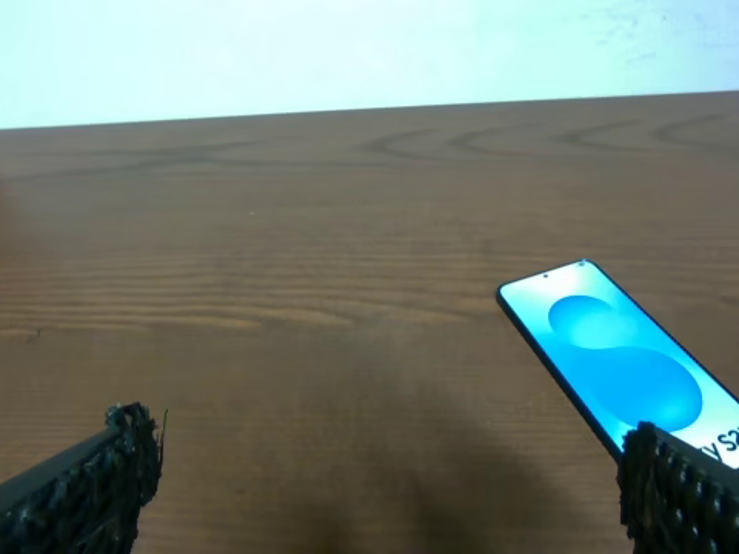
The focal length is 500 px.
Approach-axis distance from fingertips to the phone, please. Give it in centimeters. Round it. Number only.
15
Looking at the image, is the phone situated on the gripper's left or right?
right
